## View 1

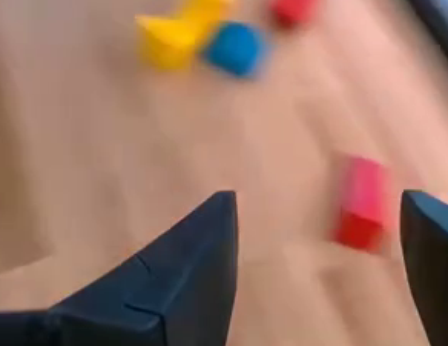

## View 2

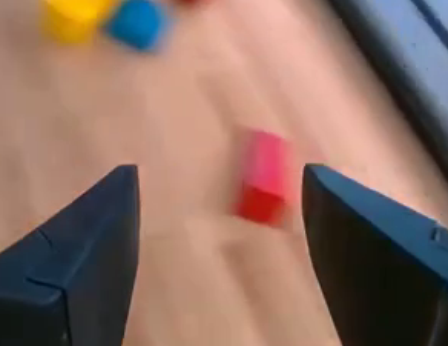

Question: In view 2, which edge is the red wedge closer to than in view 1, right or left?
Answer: Left

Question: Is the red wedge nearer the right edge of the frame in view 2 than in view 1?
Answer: No

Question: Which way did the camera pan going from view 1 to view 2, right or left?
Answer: Right

